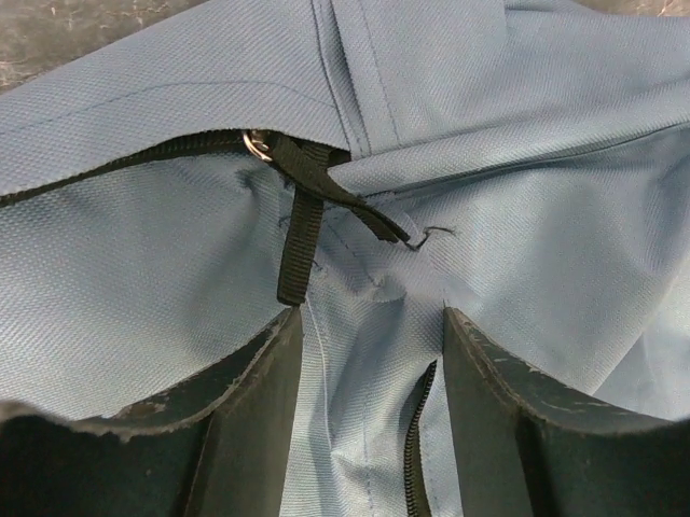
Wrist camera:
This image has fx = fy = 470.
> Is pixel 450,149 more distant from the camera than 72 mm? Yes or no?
Yes.
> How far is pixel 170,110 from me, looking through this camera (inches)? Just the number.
4.3
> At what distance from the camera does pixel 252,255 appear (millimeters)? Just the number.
149
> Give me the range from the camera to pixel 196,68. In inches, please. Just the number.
4.7
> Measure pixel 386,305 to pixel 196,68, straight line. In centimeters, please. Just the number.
9.2
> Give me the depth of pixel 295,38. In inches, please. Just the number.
5.7
